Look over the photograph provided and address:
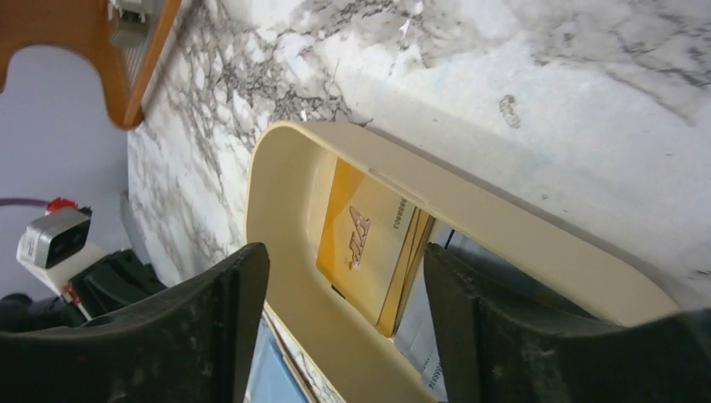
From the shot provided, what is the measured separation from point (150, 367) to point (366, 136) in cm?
11.8

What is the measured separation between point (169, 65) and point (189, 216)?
6.53 inches

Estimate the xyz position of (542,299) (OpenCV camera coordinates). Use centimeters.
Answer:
(6.0, 3.1, 11.7)

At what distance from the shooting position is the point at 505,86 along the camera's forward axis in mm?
129

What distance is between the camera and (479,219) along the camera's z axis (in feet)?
0.351

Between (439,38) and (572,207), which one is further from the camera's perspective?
(439,38)

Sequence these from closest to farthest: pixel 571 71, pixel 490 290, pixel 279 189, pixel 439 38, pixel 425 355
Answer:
pixel 490 290, pixel 571 71, pixel 439 38, pixel 425 355, pixel 279 189

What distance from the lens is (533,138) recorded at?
0.406 feet

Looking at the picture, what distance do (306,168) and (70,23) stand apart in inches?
19.45

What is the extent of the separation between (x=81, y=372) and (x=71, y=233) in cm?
34.7

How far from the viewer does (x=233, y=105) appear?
291 mm

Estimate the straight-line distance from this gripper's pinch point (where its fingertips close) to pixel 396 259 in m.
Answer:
0.032

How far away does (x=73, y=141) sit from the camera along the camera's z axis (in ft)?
1.964

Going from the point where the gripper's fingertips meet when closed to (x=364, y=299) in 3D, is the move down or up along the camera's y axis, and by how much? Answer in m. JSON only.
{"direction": "down", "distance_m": 0.031}

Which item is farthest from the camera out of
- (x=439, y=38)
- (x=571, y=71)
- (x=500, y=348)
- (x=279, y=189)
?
(x=279, y=189)

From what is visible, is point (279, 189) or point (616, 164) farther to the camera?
point (279, 189)

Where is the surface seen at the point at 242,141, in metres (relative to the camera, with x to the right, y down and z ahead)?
(-0.090, -0.049, 0.286)

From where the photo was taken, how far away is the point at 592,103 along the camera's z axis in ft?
0.360

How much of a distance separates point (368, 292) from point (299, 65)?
13.8 cm

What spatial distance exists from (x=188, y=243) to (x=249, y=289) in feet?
1.157

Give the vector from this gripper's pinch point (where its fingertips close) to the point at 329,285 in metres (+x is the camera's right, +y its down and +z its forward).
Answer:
(-0.011, 0.028, 0.059)

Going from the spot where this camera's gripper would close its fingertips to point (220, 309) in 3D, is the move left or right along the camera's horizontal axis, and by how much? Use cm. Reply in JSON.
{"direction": "left", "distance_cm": 3.2}

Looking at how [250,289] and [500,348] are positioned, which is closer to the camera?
[500,348]

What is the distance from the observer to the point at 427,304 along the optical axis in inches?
6.34

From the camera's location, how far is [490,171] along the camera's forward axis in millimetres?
138

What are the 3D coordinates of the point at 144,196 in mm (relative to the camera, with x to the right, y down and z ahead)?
(-334, -10, 567)

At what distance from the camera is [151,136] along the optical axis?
488mm
